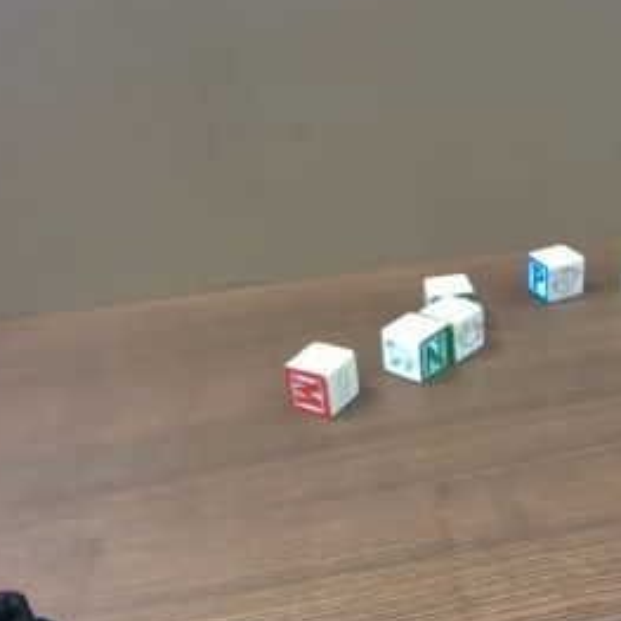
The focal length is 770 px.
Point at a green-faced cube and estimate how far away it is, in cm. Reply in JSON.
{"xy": [419, 336], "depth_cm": 46.2}
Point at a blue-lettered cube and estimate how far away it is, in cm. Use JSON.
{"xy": [553, 265], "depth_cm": 54.0}
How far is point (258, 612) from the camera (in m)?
0.32
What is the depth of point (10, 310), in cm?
59.3
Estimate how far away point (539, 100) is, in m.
0.58
